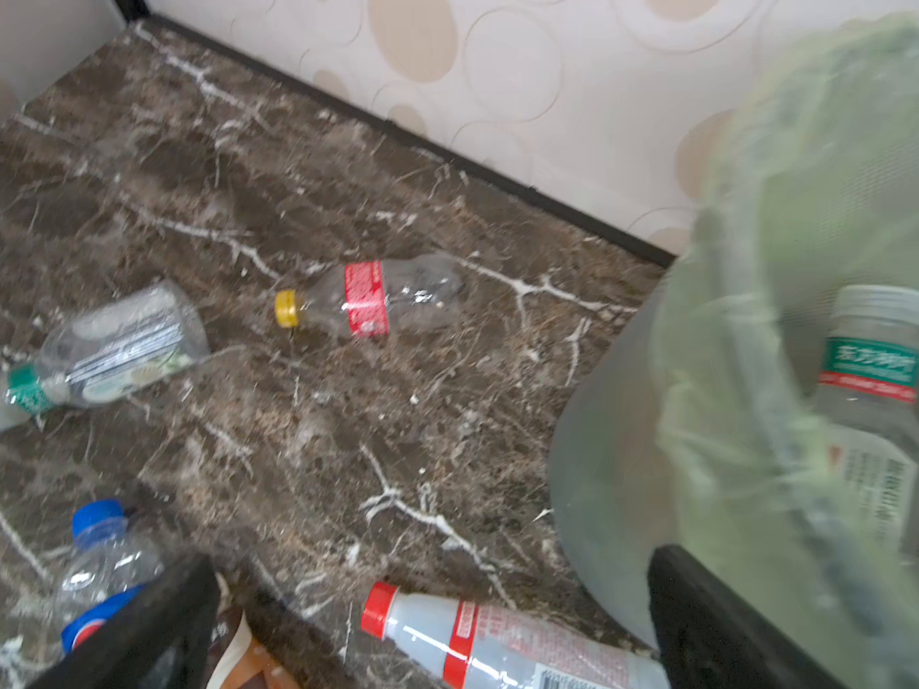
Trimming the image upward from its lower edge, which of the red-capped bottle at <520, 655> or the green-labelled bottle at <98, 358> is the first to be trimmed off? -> the red-capped bottle
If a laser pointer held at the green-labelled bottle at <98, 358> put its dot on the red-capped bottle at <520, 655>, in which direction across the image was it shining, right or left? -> right
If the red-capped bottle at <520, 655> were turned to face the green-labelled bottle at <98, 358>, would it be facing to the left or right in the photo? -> left
